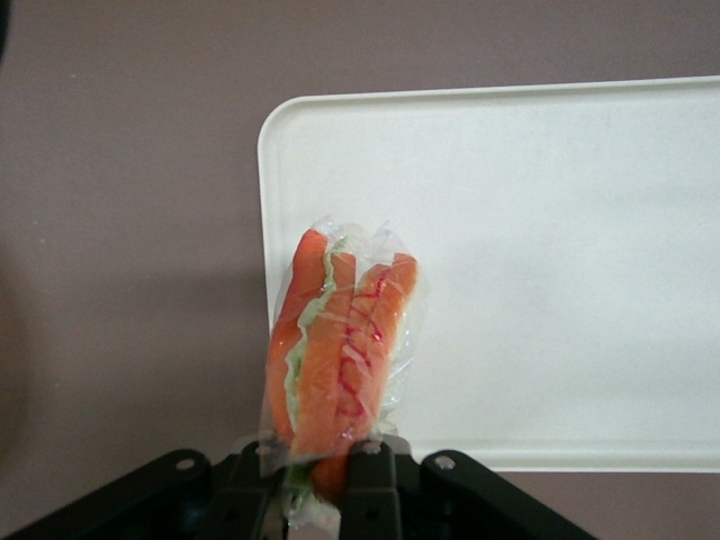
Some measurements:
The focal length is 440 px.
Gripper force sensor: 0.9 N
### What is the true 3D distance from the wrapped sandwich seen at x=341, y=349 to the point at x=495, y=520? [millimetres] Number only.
66

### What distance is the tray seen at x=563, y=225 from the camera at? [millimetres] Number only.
297

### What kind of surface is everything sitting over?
It is a plain, flat, brownish-grey surface.

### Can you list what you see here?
A wrapped sandwich, a white tray and black gripper fingers.

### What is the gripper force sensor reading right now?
0.9 N

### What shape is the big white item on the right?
It looks like a rectangle with rounded corners.

